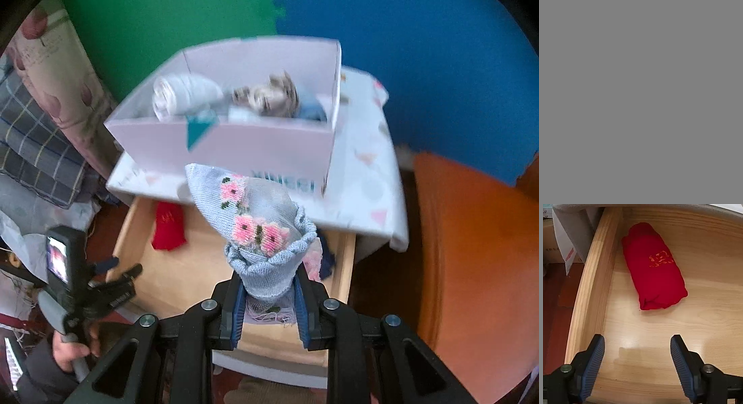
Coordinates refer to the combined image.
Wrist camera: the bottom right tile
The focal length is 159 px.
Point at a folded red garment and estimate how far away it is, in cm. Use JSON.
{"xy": [655, 269], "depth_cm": 19.5}
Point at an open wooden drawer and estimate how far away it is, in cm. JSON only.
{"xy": [588, 282], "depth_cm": 16.6}
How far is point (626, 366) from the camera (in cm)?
19.8
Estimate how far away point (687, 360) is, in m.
0.087
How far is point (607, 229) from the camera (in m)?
0.196
